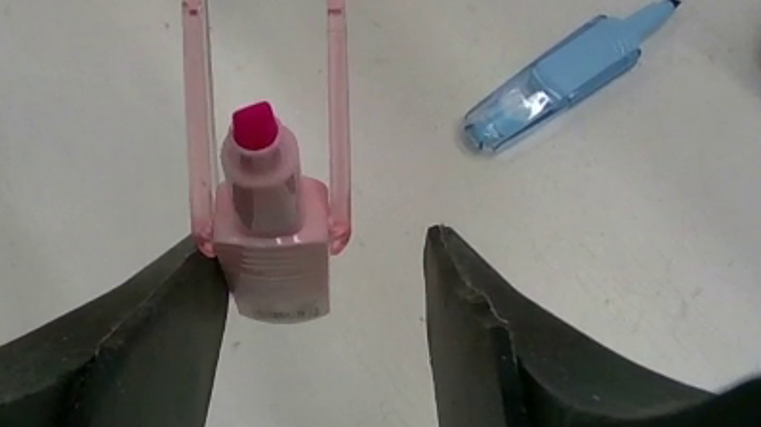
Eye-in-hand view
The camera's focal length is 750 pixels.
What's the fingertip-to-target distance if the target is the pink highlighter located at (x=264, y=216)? around 37mm
